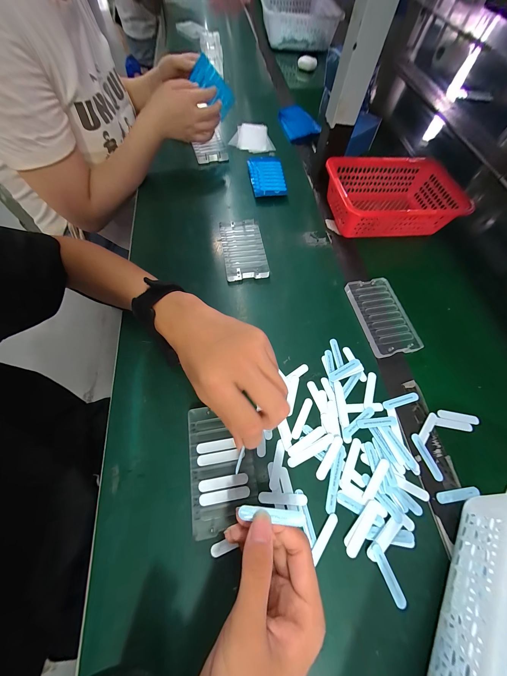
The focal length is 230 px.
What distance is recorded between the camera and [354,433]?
10.85 inches

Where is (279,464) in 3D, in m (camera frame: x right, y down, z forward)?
(0.029, 0.142, 0.261)

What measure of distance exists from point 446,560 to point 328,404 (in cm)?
17.8

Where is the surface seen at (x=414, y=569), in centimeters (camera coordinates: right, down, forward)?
(15.8, 22.6, 22.5)

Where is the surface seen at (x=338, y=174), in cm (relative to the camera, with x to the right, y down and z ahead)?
(15.9, -30.5, 43.0)

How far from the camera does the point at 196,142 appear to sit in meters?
0.456

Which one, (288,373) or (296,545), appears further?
(288,373)

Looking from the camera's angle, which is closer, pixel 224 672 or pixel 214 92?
pixel 224 672

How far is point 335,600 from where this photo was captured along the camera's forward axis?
0.707 feet

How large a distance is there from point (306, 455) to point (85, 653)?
25.5cm

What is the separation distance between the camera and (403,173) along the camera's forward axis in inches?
17.55

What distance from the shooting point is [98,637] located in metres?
0.202

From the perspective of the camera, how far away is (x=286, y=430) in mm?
272

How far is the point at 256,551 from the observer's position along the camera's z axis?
6.34 inches

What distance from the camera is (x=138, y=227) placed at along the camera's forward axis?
20.82 inches

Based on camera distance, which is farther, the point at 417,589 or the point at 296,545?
the point at 417,589

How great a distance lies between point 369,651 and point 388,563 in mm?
67

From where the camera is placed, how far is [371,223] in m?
0.378

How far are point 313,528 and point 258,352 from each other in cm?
19.6

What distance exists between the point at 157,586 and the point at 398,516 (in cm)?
24.7

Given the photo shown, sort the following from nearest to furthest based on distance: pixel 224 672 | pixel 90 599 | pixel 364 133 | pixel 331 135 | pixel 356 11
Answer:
pixel 224 672 → pixel 90 599 → pixel 356 11 → pixel 331 135 → pixel 364 133

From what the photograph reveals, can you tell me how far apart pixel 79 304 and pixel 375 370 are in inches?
53.44

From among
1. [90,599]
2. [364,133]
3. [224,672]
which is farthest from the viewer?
[364,133]
